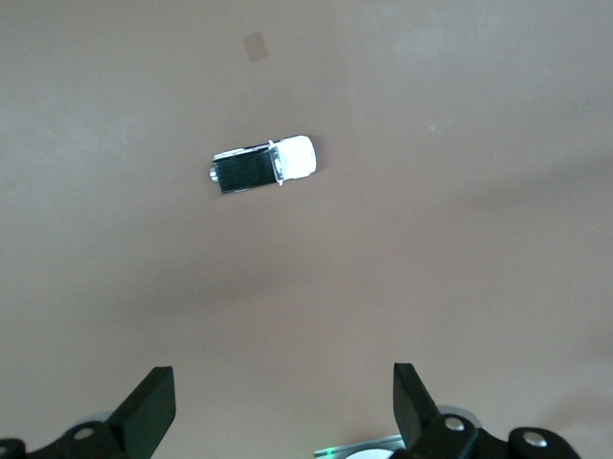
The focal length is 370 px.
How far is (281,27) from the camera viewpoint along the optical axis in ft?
1.470

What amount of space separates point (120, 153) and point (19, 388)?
44.0cm

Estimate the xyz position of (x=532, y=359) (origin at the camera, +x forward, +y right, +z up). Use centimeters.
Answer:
(59.6, 36.1, -20.4)

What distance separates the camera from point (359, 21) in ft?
1.466

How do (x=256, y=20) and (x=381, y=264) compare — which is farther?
(x=381, y=264)

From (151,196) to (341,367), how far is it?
0.390 metres

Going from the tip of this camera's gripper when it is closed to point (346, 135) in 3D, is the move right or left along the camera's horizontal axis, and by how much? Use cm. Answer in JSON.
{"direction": "right", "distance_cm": 5.9}

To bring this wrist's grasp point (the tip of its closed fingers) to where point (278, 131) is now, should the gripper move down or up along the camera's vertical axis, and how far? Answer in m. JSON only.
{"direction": "up", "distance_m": 0.196}

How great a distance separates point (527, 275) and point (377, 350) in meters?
0.252

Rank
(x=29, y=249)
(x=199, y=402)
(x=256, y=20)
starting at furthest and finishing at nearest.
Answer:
(x=199, y=402), (x=29, y=249), (x=256, y=20)

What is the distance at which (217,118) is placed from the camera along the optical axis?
480mm

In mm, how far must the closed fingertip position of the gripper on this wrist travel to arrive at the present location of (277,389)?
488

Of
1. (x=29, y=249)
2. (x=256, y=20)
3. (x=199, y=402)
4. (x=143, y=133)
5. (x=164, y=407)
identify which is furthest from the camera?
(x=199, y=402)

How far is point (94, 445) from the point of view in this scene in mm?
99

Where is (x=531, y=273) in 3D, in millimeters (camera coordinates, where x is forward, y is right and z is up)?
(550, 331, -59)

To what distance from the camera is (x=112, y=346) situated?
58.2cm

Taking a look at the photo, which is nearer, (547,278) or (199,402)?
(547,278)

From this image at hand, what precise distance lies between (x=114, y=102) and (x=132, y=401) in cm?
45.8

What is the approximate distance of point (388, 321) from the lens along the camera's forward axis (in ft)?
1.880

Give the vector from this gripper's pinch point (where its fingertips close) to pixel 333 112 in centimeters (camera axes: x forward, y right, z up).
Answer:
(31.5, 4.2, 21.9)

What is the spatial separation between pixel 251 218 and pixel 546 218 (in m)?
0.419

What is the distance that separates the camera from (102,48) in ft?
1.486

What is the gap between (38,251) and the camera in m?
0.533

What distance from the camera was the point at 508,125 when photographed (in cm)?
48.6

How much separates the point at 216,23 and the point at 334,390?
0.562 meters

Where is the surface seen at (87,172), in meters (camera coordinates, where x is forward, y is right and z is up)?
(0.499, -0.301, 0.083)
